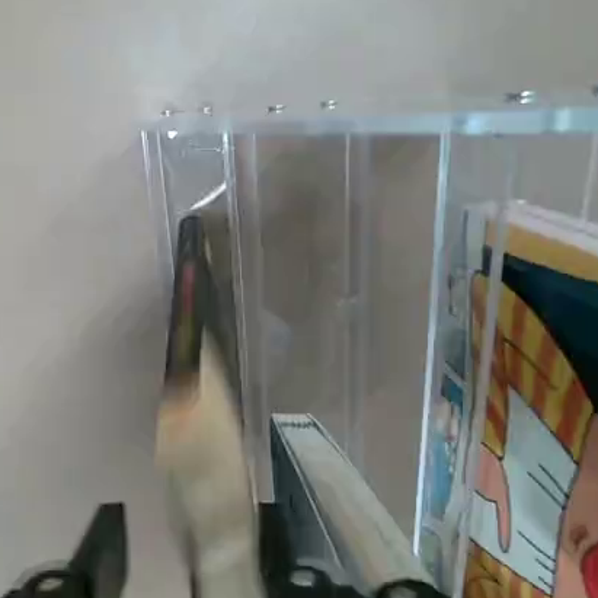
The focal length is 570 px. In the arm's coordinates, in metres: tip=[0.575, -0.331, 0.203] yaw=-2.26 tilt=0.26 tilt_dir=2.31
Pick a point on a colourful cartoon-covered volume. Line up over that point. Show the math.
Colourful cartoon-covered volume: pixel (575, 415)
Where the gripper would land: (195, 525)
Error right in the image ~ 0.081 m
Error up in the image ~ 0.048 m
Image right, in the arm's axes = (cos(yaw), sin(yaw)) = (cos(-2.26), sin(-2.26)) = (-0.636, -0.772)
Image up, in the arm's axes = (-sin(yaw), cos(yaw)) = (0.772, -0.636)
Move = error right * image right + error up * image up = 0.081 * (-0.636, -0.772) + 0.048 * (0.772, -0.636) = (-0.014, -0.093) m
Goal = tip + move = (0.575, -0.331) + (-0.014, -0.093) = (0.561, -0.424) m
Distance to move = sqrt((-0.014)**2 + (-0.093)**2) = 0.094 m
Lined up already (within 0.02 m)? 0.094 >= 0.02, so no
